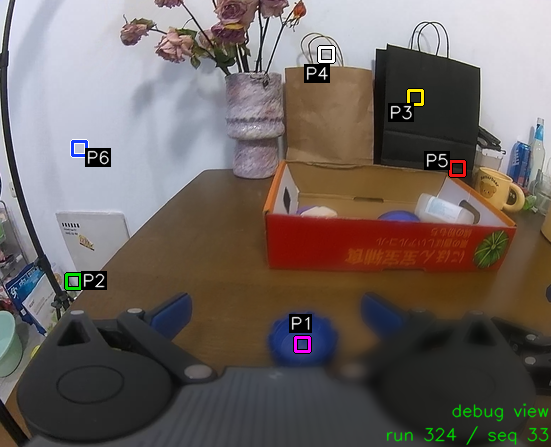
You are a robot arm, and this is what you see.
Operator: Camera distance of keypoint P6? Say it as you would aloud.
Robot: Seven hundred thirty millimetres
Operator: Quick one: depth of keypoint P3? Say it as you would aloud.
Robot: Four hundred seventy-seven millimetres
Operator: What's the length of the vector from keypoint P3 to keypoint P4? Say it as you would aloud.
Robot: Two hundred forty-two millimetres
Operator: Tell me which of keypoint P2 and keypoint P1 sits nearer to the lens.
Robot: Keypoint P1
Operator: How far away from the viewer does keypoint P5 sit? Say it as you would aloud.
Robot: Five hundred twenty-two millimetres
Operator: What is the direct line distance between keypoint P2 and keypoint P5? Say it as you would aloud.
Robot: One thousand six hundred thirty-six millimetres
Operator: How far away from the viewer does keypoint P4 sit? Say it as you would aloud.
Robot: Five hundred fifty-three millimetres
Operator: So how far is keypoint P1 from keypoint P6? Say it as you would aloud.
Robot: Nine hundred sixty-eight millimetres
